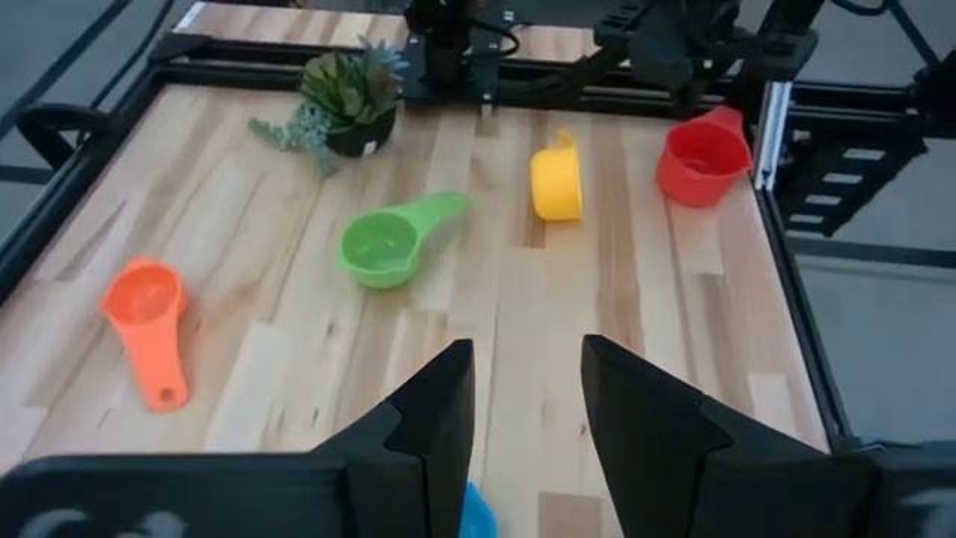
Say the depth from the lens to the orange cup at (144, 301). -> about 42.4 centimeters
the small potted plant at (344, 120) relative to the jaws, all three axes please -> left by 15.2 centimeters, up by 3.5 centimeters, forward by 41.7 centimeters
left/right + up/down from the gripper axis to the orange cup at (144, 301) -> left by 31.1 centimeters, down by 11.1 centimeters
